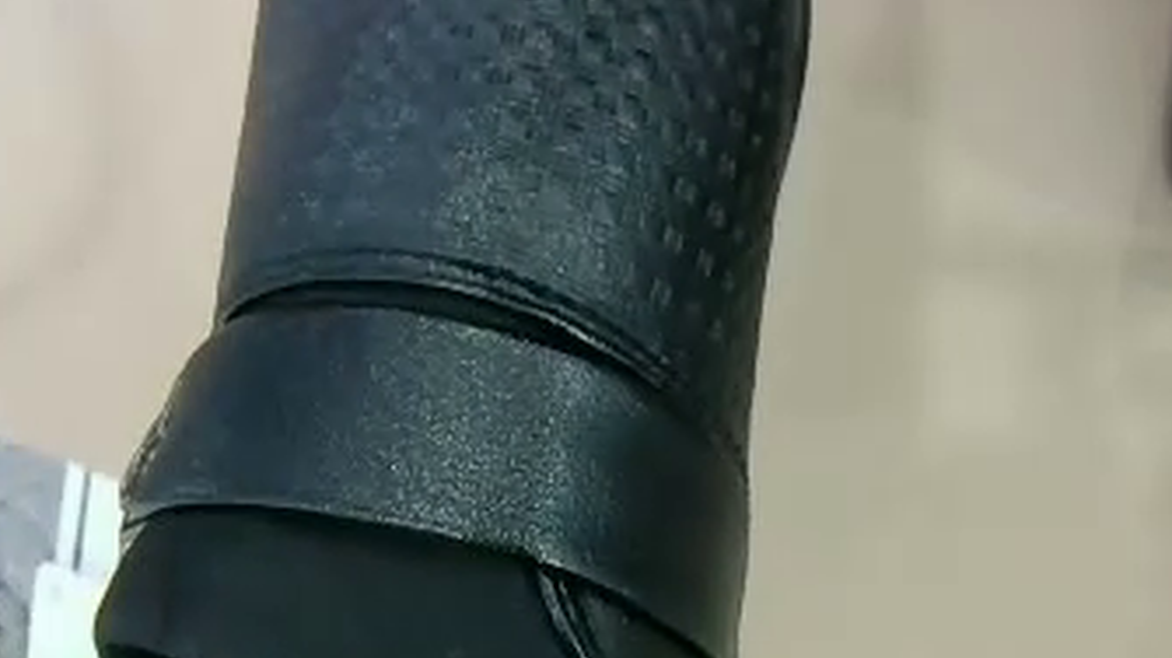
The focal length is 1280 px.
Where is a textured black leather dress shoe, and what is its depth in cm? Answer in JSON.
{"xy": [418, 628], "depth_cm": 11.0}
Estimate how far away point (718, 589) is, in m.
0.129
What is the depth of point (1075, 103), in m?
0.361
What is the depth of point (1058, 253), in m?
0.369
